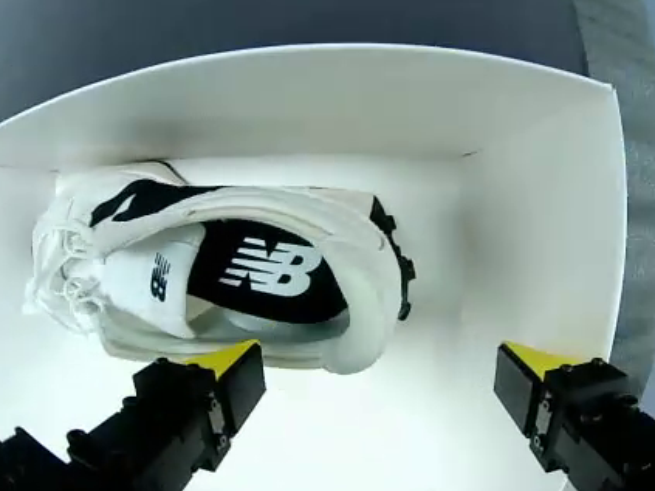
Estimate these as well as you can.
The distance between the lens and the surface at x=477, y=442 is sixteen centimetres.
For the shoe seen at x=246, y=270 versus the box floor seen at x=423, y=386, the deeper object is the box floor.
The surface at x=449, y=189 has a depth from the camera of twenty centimetres.
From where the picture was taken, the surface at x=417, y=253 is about twenty-one centimetres away.
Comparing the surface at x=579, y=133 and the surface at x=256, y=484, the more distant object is the surface at x=256, y=484.
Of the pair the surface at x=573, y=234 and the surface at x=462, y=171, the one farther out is the surface at x=462, y=171.
